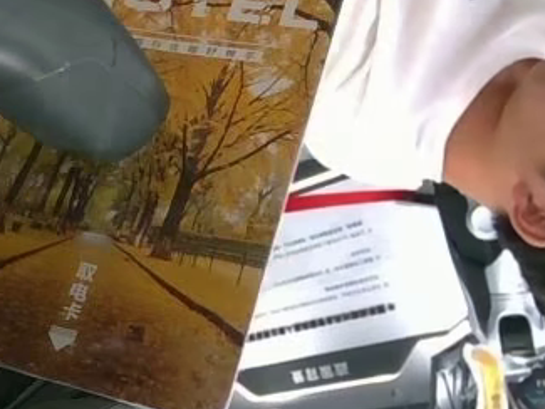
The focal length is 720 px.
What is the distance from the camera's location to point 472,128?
2.635 ft

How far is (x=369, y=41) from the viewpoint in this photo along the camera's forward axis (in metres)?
0.76

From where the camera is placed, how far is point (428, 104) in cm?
80.5

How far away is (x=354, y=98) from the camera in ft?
2.52
